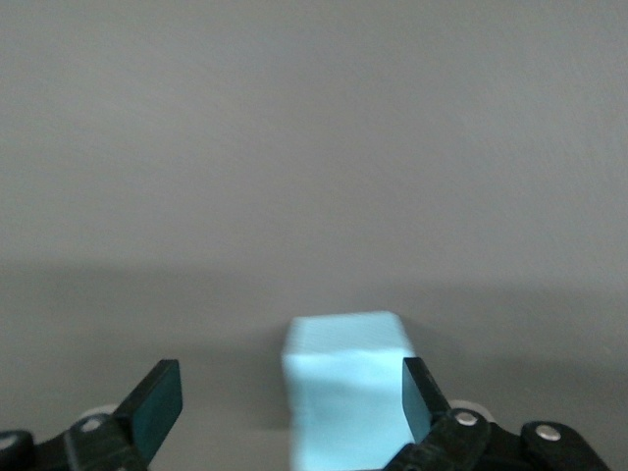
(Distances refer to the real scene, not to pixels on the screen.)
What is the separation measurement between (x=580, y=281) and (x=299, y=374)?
0.178m

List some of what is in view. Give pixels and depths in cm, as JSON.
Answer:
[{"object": "blue block", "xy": [345, 388], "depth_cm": 20.3}]

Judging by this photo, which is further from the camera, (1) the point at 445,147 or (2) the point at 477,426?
(1) the point at 445,147

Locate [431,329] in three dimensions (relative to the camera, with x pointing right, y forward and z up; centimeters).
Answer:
(7.2, 23.9, -5.6)

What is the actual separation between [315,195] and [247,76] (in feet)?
0.272

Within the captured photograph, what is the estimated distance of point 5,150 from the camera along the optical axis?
24.5 cm

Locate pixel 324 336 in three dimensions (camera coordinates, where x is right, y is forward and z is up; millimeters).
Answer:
(4, 221, -56)

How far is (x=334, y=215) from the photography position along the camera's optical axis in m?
0.235

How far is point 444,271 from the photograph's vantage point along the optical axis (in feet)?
0.769

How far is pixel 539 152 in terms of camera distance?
223 millimetres

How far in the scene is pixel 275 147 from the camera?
0.233 metres

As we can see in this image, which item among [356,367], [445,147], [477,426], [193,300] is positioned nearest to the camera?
[477,426]

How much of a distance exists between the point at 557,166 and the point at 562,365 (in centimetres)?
12.4

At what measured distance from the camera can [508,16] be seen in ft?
0.708

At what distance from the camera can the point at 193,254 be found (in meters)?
0.244

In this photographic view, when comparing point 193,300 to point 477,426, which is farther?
point 193,300

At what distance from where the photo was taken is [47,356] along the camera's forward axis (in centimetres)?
25.9

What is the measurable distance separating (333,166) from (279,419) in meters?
0.170
